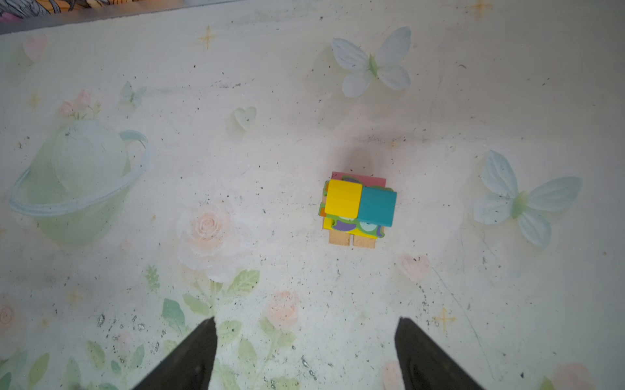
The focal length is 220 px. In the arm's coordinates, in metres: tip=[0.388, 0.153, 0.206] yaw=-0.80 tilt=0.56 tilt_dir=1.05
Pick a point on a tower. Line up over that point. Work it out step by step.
Tower: at (356, 205)
Where the gripper would land: (329, 257)
Offset right in the image ≈ 0.030 m
Offset up in the image ≈ 0.057 m
Image right, in the arm's axes = (cos(yaw), sin(yaw)) = (cos(-0.80), sin(-0.80)) = (0.697, -0.717)
Image up, in the arm's axes = (-sin(yaw), cos(yaw)) = (0.717, 0.697)
Move = offset right * image right + offset up * image up = 0.030 * (0.697, -0.717) + 0.057 * (0.717, 0.697) = (0.062, 0.018) m
Goal = tip + move = (0.388, 0.153) + (0.062, 0.018) = (0.450, 0.171) m
Length of the move = sqrt(0.062^2 + 0.018^2) = 0.065 m
Lined up before moving (within 0.02 m)? 0.065 >= 0.02, so no
